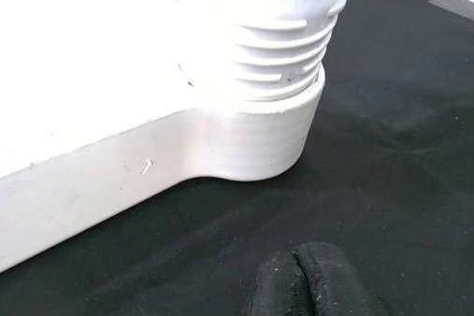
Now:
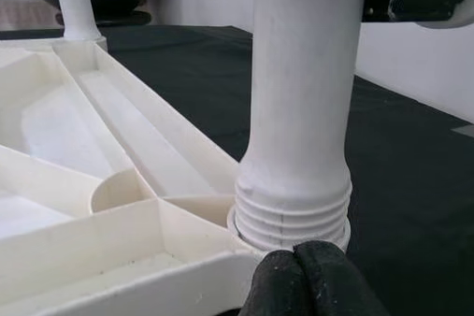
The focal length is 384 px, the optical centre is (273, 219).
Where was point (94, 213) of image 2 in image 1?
out of view
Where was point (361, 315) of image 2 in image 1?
on the gripper
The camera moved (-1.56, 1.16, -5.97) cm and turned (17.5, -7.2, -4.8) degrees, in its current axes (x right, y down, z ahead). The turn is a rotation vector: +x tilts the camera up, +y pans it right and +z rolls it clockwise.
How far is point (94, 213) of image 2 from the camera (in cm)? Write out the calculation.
Same point in image 1: out of view, so can't triangulate
Estimated depth ≈ 19.6 cm
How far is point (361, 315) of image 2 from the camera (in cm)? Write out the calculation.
Same point in image 1: it moves with the camera, so can't triangulate
Estimated depth ≈ 6.6 cm
